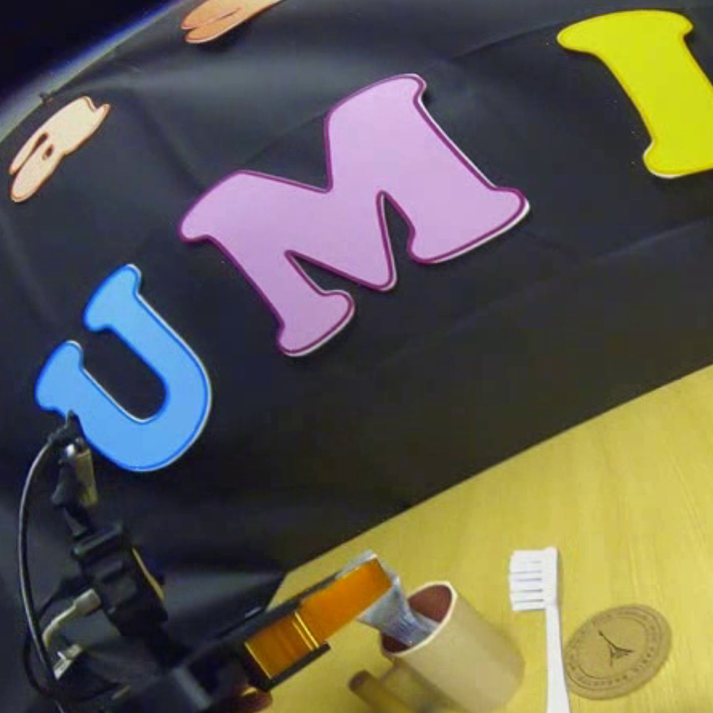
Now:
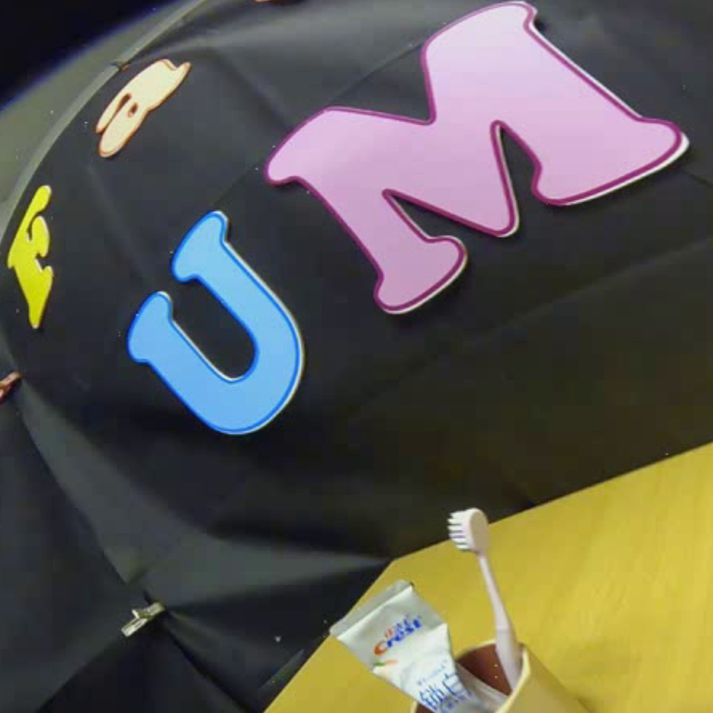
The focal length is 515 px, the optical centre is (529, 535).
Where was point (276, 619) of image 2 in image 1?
[187, 643]
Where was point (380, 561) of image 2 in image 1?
[276, 575]
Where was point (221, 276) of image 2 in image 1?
[133, 325]
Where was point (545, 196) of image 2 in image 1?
[417, 256]
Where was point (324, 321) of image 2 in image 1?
[230, 364]
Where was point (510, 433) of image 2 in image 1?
[388, 447]
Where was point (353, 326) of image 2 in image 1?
[256, 367]
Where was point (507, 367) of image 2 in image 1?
[384, 394]
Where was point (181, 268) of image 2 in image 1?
[93, 318]
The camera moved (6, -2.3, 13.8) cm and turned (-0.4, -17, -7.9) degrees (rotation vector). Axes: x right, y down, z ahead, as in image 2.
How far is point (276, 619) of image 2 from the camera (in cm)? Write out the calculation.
In image 1: (187, 643)
Lens distortion: too large to triangulate
Estimated depth: about 96.3 cm
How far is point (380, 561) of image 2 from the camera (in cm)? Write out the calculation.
In image 1: (276, 575)
Lens distortion: too large to triangulate
Estimated depth: about 83.6 cm
